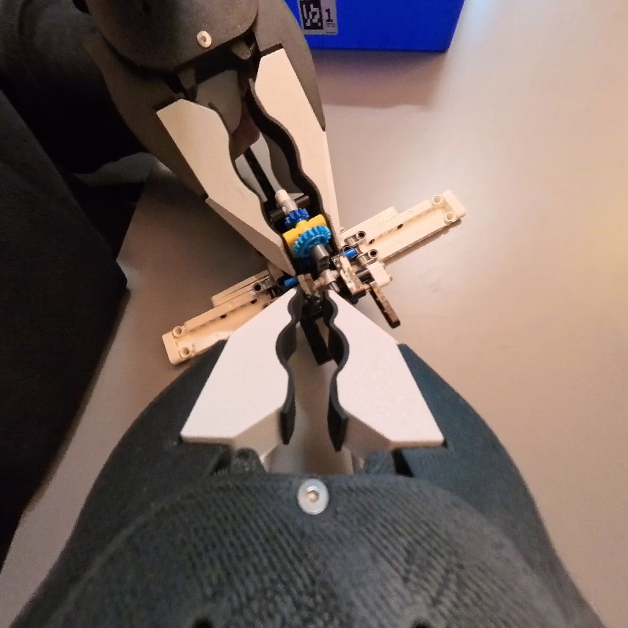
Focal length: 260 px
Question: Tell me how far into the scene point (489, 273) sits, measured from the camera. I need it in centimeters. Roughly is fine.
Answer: About 18cm

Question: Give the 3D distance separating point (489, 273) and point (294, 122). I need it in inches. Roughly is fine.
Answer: About 6in

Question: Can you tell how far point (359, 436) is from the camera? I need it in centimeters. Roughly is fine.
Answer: About 7cm

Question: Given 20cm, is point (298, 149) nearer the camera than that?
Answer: Yep

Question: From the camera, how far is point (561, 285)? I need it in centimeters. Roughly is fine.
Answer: About 17cm

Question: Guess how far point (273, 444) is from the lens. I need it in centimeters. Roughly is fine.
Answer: About 7cm

